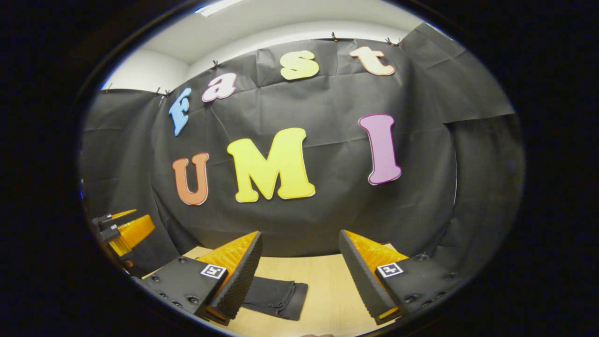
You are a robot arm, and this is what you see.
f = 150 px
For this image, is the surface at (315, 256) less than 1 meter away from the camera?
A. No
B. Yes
B

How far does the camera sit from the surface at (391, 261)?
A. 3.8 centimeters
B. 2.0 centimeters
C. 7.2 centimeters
C

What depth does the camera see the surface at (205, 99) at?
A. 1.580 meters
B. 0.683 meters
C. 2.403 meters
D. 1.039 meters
B

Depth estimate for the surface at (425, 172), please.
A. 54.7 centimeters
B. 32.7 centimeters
A

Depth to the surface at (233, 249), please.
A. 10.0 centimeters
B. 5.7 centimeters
A

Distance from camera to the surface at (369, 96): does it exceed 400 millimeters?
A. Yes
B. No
A

